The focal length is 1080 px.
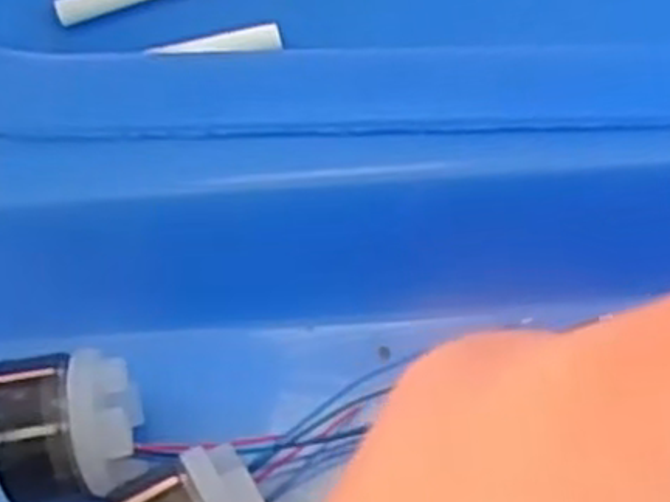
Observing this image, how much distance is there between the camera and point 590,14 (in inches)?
7.96

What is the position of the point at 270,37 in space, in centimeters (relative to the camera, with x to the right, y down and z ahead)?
(-1.1, -3.8, 19.8)

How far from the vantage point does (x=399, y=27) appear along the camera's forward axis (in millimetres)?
202

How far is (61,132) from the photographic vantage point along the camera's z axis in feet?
0.530

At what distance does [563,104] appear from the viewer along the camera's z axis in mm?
191

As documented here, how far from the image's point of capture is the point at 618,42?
19.9 cm

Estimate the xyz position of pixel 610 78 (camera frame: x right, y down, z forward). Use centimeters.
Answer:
(5.0, -3.1, 19.5)

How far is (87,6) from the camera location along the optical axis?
0.204 meters

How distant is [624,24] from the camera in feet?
0.660

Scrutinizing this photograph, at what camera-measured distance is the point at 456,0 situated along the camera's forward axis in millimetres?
206

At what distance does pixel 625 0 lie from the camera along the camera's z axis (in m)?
0.204

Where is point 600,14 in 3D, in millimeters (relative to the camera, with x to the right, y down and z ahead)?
(50, -44, 202)
